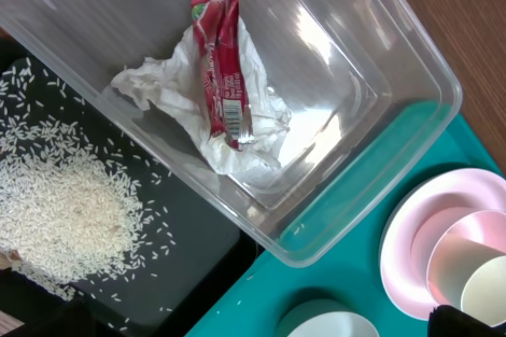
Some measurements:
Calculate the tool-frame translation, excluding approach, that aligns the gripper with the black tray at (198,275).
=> 2.6 inches to the left / 6.3 inches down
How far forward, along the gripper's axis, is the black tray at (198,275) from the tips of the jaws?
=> approx. 8.5 inches
